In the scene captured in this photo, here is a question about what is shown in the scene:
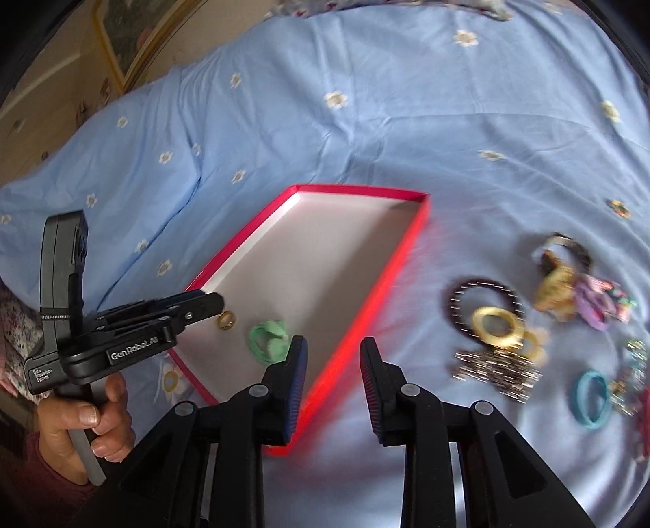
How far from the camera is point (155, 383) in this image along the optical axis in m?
0.22

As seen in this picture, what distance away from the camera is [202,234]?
1.517 ft

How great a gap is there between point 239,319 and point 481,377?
8.83 inches

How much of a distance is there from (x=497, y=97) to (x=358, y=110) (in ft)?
0.93

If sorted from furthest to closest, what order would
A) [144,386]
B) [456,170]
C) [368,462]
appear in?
[456,170] > [144,386] > [368,462]

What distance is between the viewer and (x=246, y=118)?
54.7 cm

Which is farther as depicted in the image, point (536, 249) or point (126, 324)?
point (536, 249)

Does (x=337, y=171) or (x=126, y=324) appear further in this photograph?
(x=337, y=171)

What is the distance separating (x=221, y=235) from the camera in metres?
0.41

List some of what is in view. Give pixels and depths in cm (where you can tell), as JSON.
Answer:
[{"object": "small gold ring", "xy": [227, 320]}, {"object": "gold bangle", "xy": [497, 327]}, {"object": "silver chain", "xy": [495, 370]}, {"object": "blue hair tie", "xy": [591, 399]}, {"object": "shallow red box", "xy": [389, 276], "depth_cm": 20.4}, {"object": "dark beaded bracelet", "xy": [479, 293]}]

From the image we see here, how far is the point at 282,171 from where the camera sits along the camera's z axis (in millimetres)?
521

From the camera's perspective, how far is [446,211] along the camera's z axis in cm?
25.8

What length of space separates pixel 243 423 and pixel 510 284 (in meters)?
0.21

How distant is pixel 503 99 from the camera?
28.1 centimetres

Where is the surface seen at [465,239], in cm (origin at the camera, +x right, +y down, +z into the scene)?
(13.6, -4.0, 22.2)

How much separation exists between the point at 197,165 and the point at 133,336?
2.623 ft

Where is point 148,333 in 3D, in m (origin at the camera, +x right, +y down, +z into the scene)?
(-0.105, 0.032, 0.114)

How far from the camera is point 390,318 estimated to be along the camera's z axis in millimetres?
193
